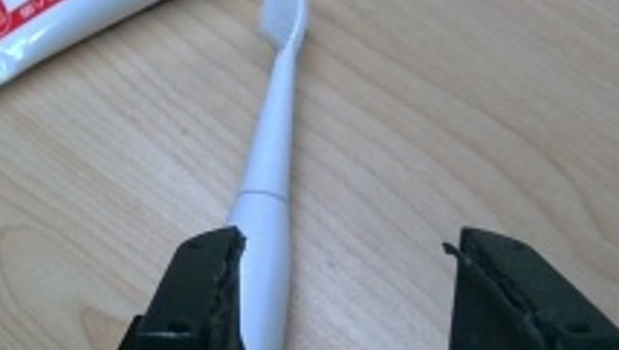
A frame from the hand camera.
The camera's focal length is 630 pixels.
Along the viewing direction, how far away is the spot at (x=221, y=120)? 0.217 m
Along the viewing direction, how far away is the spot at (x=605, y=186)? 0.194 m
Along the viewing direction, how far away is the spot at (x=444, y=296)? 0.181 m
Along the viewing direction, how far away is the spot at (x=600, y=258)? 0.184 m
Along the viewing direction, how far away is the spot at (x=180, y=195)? 0.204 m
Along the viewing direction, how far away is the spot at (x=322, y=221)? 0.196 m
